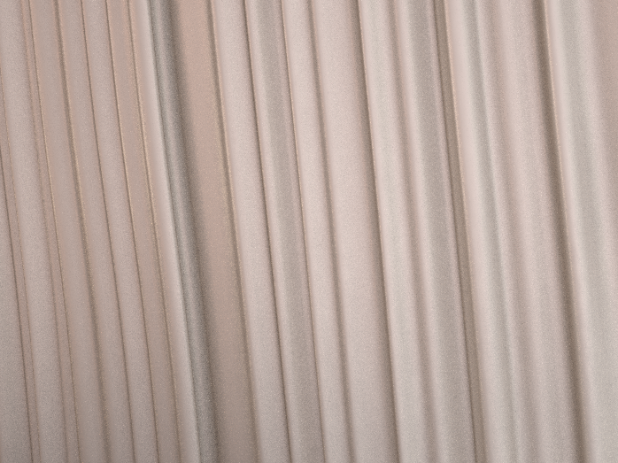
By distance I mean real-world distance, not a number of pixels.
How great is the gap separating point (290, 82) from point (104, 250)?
481 mm

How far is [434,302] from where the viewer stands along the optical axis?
2.98 ft

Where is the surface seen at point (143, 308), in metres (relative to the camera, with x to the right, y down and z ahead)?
(-0.25, 0.12, 1.22)

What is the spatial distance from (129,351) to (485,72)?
2.39 ft

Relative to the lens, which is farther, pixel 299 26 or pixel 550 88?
pixel 299 26

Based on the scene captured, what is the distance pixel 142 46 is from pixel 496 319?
0.64 metres

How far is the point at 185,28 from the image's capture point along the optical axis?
3.61ft

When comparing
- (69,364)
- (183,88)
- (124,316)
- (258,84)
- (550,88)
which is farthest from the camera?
(69,364)

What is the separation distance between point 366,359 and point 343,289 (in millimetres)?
92

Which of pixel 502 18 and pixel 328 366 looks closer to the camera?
pixel 502 18

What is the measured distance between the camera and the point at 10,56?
4.44ft

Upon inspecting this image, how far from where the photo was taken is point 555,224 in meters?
0.82

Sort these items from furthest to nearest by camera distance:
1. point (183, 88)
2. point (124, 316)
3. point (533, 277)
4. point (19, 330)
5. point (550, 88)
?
point (19, 330) > point (124, 316) > point (183, 88) > point (533, 277) > point (550, 88)

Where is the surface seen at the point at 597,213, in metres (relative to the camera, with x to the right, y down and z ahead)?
(0.29, -0.02, 0.78)

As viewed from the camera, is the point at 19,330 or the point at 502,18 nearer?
the point at 502,18

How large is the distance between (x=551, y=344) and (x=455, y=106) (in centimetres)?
28

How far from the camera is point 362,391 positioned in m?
0.97

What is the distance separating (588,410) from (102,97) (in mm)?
837

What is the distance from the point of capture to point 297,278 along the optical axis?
3.43 feet

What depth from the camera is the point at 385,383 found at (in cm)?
96

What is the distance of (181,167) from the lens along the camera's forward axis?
1.17m

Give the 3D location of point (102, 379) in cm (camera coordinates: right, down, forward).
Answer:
(-34, 24, 130)

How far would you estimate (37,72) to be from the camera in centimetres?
130
